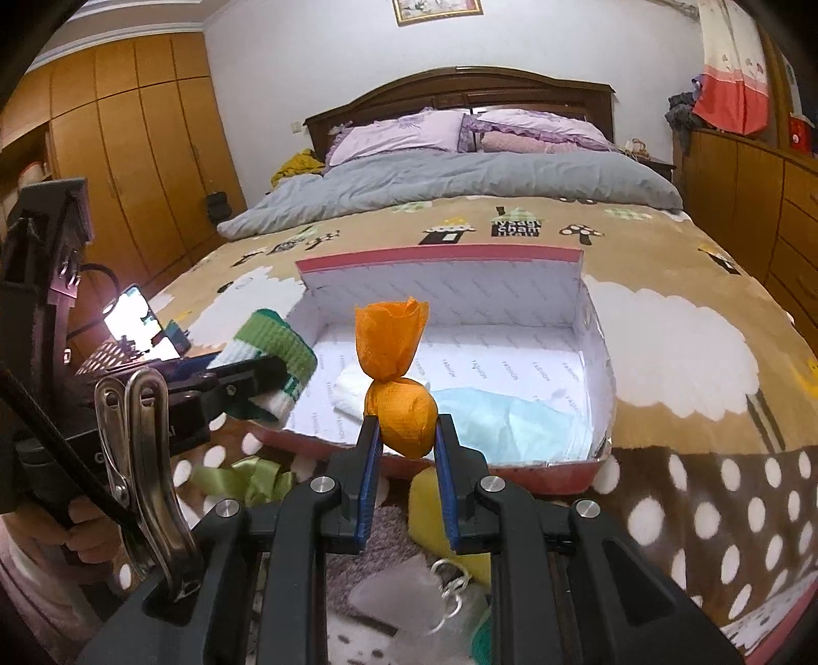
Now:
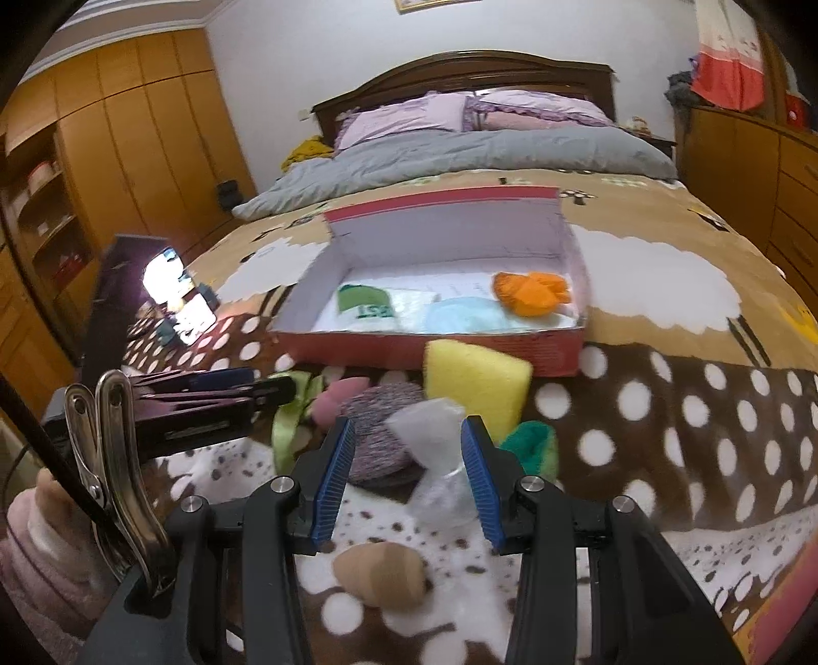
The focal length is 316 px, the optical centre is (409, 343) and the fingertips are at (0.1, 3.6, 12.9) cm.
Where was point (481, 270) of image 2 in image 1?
[481, 342]
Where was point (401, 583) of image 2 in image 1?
out of view
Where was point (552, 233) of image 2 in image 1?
[567, 300]
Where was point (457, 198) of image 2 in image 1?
[457, 256]
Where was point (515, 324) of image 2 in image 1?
[520, 434]
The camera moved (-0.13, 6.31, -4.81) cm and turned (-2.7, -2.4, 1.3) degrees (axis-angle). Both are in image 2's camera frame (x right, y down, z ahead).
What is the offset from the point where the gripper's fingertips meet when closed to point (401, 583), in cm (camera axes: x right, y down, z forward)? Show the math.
Match in image 1: out of view, so can't triangulate
Depth by eye ~ 12.4 cm
Right of the camera ~ -0.4 cm
Down from the camera ~ 12.0 cm
Offset = (right, down, depth) - fingertips = (-0.4, 12.0, 12.4) - (0.1, 3.6, 12.9) = (-0.5, 8.4, -0.5) cm
Would closing now pinch that exact spot? no
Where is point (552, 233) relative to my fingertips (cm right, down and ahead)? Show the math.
Match in image 1: (567, 300)
Lens distortion: too large to triangulate
Depth by eye ~ 29.2 cm
Right of the camera ~ 14.9 cm
Down from the camera ~ -11.6 cm
Offset = (right, down, depth) - fingertips = (14.9, -11.6, 29.2) - (0.1, 3.6, 12.9) = (14.8, -15.2, 16.3) cm
Would closing now pinch that exact spot? no
